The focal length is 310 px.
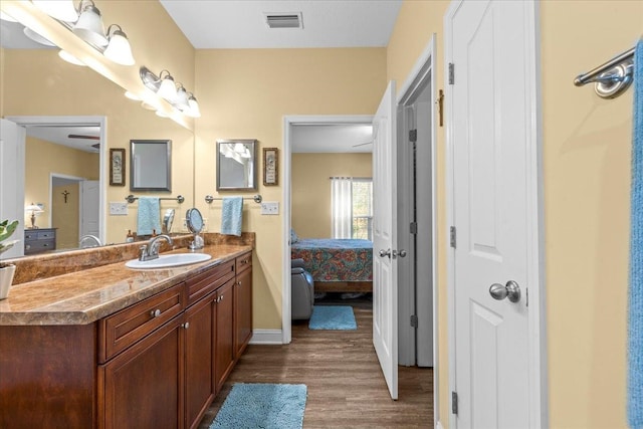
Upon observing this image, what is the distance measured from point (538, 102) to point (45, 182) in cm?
188

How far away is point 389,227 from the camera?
2031mm

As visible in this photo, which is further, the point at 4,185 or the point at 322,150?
the point at 322,150

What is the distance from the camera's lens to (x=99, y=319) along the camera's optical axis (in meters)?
0.94

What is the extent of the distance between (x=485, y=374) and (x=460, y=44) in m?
1.26

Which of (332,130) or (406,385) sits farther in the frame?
(332,130)

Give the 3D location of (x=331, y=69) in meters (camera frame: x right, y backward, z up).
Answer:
(0.09, -2.86, 1.32)

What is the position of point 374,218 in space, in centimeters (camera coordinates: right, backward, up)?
(44, -262, -3)

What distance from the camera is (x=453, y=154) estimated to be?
1353mm

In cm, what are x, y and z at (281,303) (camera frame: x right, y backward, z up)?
(-36, -283, -81)

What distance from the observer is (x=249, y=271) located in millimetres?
2748

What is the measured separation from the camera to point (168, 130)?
2.53 m

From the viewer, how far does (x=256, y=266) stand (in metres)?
2.83

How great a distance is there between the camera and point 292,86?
286cm

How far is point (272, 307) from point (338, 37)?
244 centimetres

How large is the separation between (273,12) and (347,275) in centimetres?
295

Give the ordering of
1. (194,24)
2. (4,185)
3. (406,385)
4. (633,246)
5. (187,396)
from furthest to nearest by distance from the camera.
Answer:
(194,24) → (406,385) → (187,396) → (4,185) → (633,246)

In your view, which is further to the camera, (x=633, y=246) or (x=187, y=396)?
(x=187, y=396)

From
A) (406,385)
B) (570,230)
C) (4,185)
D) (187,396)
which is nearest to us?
(570,230)

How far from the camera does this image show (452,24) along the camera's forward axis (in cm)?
134

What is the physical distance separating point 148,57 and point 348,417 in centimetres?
273

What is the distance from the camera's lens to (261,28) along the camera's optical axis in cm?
256

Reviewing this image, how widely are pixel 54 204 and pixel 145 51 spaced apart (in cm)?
135
